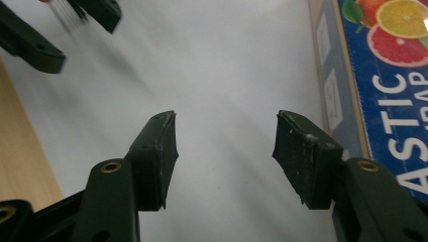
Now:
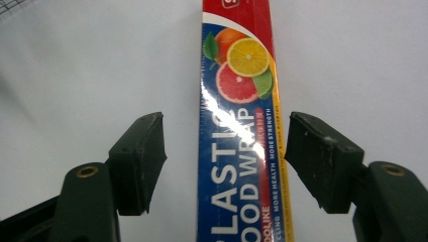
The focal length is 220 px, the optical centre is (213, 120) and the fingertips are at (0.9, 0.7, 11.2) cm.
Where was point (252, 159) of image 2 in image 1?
out of view
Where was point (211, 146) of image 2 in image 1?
[380, 115]
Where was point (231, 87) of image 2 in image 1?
[391, 50]
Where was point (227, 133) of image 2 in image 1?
[401, 100]
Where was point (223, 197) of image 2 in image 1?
[415, 177]
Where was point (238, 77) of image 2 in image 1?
[399, 39]
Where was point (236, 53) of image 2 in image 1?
[389, 15]
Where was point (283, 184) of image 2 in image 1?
out of view
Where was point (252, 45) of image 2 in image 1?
[409, 6]
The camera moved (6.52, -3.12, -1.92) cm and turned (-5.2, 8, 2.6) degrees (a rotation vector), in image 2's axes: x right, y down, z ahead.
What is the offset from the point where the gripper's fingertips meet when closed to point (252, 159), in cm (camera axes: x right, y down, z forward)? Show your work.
In image 1: out of view, so can't triangulate
Depth by eye ≈ 12.8 cm
Right of the camera = (x - centre x) × depth / focal length = (252 - 213) × 12.8 / 220 = 2.3 cm
Down from the camera = (y - centre y) × depth / focal length = (159 - 120) × 12.8 / 220 = 2.3 cm
From the fingertips = (right, down, depth) - fingertips = (2.3, 2.3, 12.8) - (0.9, 0.7, 11.2) = (1.4, 1.6, 1.6) cm
Between the fingers? no
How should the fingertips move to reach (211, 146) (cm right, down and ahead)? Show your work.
In image 1: (380, 115)
Lens distortion: small
Without the rotation = (380, 115) rotated by (5.2, -8, -2.6) degrees = (336, 90)
Disparity in x = 336 - 211 = 125 px
Pixels from centre = 336 - 213 = 123 px
Depth = (focal length × move right - pixels from centre × move ahead) / disparity = (220 × 6.52 - 123 × (-1.92)) / 125 = (1434.4 - (-236.16)) / 125 = 1670.56 / 125 = 13.4 cm
Right of the camera = (x - centre x) × depth / focal length = (211 - 213) × 13.4 / 220 = -0.1 cm
Down from the camera = (y - centre y) × depth / focal length = (146 - 120) × 13.4 / 220 = 1.6 cm
From the fingertips = (right, down, depth) - fingertips = (-0.1, 1.6, 13.4) - (0.9, 0.7, 11.2) = (-1.0, 0.9, 2.2) cm
Between the fingers? no
